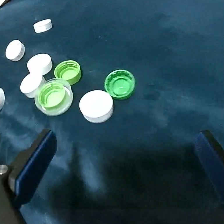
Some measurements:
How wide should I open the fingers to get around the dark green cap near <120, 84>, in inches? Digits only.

1.2

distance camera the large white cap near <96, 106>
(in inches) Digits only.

6.2

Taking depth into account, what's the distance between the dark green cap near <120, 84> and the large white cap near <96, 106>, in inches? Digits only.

1.3

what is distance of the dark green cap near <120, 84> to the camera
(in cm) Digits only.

17.5

